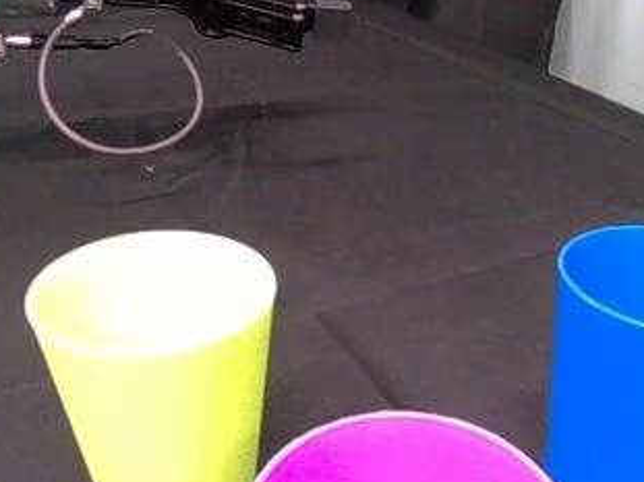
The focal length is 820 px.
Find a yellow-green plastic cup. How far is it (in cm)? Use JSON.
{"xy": [152, 321], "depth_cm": 24.0}
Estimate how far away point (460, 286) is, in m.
0.378
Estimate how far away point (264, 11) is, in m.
0.401
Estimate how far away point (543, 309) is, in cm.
36.4
